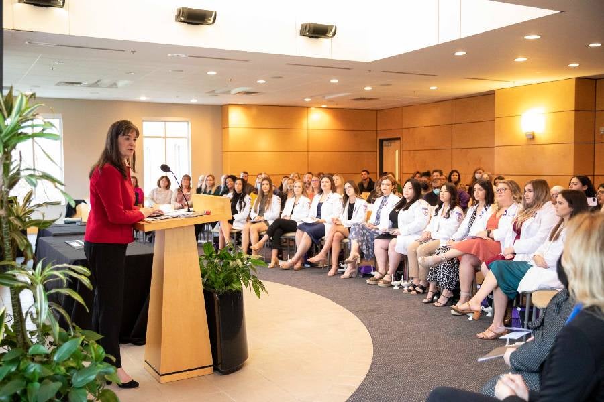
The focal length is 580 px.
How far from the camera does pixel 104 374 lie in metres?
2.48

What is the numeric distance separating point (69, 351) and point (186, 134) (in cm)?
1432

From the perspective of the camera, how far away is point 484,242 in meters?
5.94

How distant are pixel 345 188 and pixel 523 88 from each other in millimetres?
5932

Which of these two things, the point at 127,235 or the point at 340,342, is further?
the point at 340,342

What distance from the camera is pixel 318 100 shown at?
15281 millimetres

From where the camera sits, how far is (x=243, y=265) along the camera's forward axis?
14.4 ft

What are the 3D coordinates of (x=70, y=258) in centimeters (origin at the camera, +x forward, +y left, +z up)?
(458, 183, -46)

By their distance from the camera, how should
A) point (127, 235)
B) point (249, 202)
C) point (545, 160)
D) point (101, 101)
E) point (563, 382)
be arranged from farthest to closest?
point (101, 101), point (545, 160), point (249, 202), point (127, 235), point (563, 382)

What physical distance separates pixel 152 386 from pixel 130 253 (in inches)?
52.7

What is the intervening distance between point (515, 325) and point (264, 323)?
238cm

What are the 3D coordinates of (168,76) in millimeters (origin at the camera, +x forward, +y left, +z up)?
(10797, 2491, 2340)

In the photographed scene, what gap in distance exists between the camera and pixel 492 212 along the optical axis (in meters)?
6.32

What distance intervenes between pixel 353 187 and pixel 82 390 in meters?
6.41

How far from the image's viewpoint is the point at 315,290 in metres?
7.27

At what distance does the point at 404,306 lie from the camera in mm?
6391

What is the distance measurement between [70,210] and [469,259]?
7.66 metres

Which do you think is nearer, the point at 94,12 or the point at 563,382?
the point at 563,382

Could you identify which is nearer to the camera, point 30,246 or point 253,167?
point 30,246

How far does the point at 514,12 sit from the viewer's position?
6672mm

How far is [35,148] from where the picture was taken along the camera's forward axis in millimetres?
14430

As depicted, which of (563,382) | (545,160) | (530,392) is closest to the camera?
(563,382)

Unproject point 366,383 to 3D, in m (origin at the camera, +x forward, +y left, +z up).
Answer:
(4.09, -0.46, -1.29)
